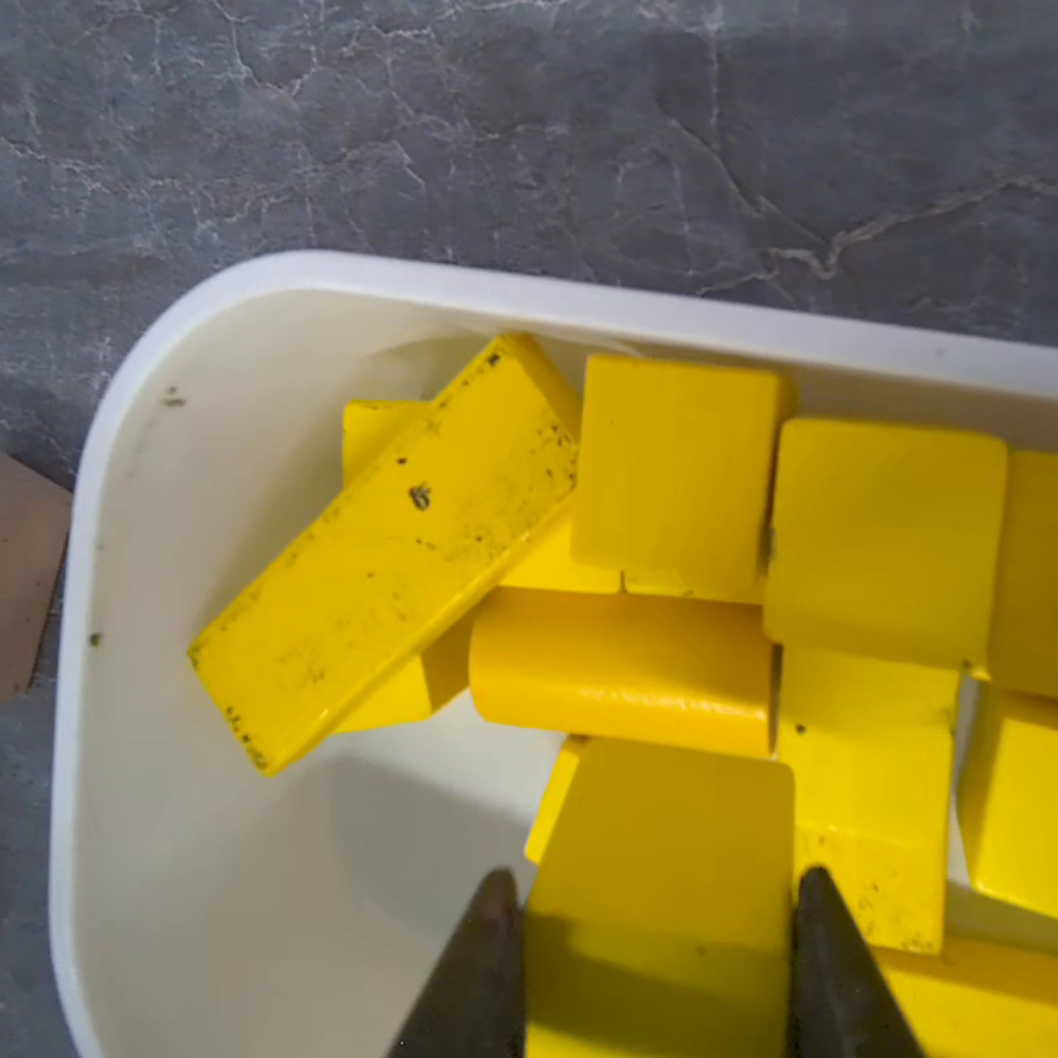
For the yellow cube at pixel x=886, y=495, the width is 0.03 m.
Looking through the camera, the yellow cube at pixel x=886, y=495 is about 0.11 m away.
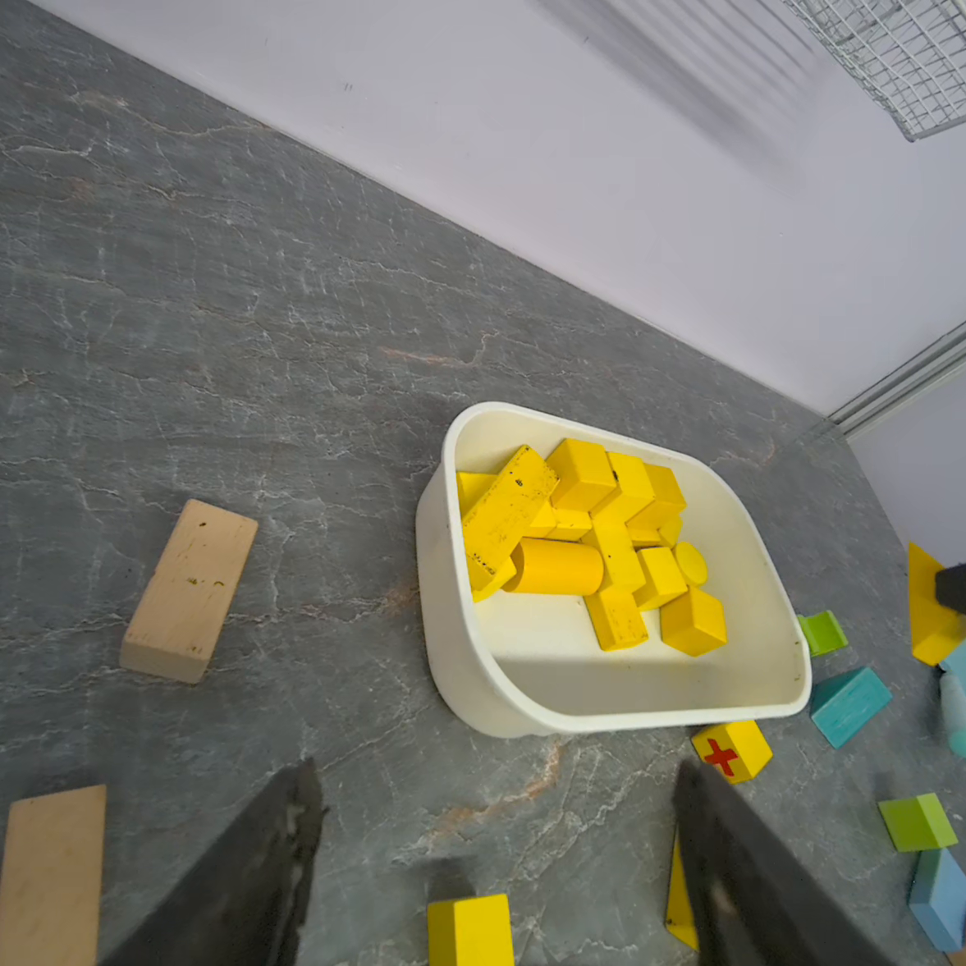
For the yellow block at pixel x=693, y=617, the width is 0.04 m.
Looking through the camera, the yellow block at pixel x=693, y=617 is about 0.36 m away.
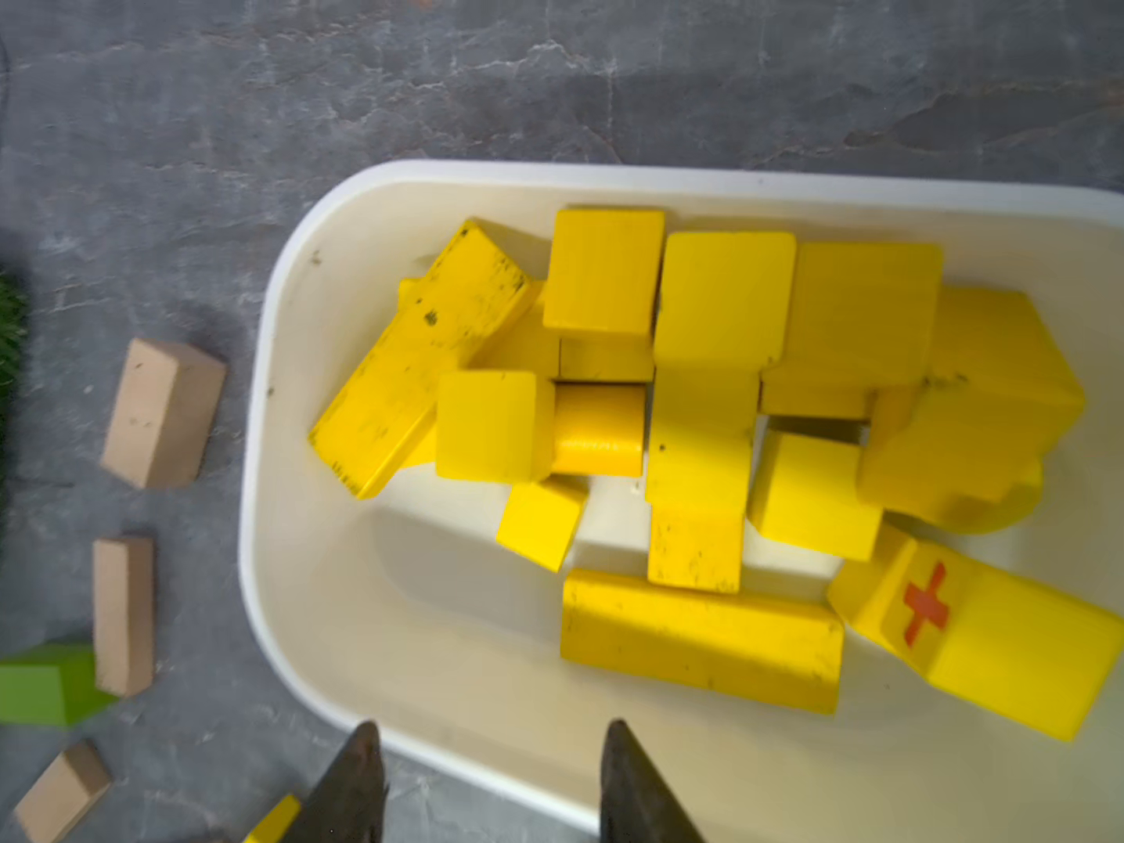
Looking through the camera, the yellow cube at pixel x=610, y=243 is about 0.14 m away.
